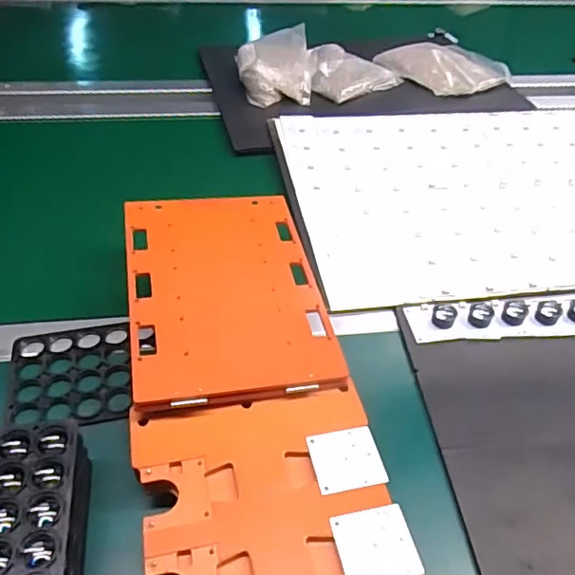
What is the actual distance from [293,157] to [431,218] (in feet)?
0.64

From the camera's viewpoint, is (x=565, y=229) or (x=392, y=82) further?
(x=392, y=82)

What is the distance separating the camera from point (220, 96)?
0.84m

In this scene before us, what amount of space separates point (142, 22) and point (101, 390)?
2358 mm

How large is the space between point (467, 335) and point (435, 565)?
210mm

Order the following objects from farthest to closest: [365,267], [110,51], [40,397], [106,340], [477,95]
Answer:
[110,51] → [477,95] → [365,267] → [106,340] → [40,397]

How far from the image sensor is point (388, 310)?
53.6 cm

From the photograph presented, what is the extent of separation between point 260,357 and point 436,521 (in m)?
0.17

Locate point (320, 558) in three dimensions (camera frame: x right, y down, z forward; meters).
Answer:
(0.020, 0.166, 0.340)

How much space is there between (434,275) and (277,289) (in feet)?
0.61

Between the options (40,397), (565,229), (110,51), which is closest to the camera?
(40,397)

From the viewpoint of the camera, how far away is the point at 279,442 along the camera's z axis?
39.3 cm

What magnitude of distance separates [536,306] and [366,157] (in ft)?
0.99

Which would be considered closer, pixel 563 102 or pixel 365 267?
pixel 365 267

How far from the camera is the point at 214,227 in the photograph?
530mm

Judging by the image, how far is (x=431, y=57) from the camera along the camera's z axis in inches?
35.39

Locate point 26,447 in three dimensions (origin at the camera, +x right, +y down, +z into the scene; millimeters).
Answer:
(-170, 104, 359)

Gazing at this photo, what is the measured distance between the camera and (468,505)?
0.40 metres

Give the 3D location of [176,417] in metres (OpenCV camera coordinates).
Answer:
(-0.081, 0.095, 0.404)

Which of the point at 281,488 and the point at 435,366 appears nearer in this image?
the point at 281,488

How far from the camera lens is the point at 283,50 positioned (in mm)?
857

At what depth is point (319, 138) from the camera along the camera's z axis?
743 mm

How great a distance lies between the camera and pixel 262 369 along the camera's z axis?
421 mm
